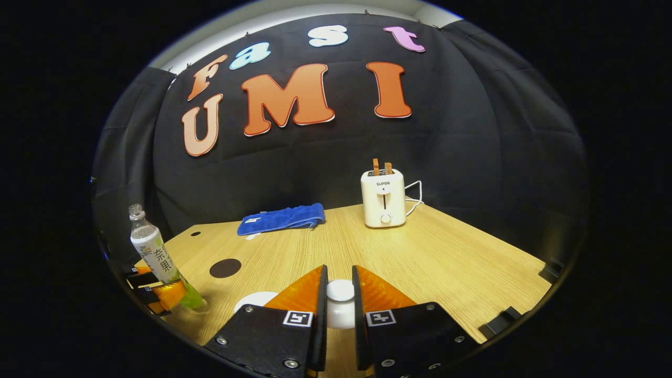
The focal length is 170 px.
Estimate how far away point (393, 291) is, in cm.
9.6
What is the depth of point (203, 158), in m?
0.63
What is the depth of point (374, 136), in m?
0.68
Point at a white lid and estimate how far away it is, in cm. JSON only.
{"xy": [340, 290], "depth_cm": 11.4}
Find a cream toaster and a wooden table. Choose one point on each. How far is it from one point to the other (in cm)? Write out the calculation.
Cream toaster: at (383, 205), depth ≈ 47.4 cm
Wooden table: at (451, 262), depth ≈ 24.9 cm
Offset across the image ≈ 14.8 cm
Depth offset = 47.4 - 24.9 = 22.5 cm
Distance = √(offset across the image² + depth offset²) = √(14.8² + 22.5²) = 26.9 cm
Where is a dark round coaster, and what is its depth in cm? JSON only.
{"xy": [225, 268], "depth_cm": 34.2}
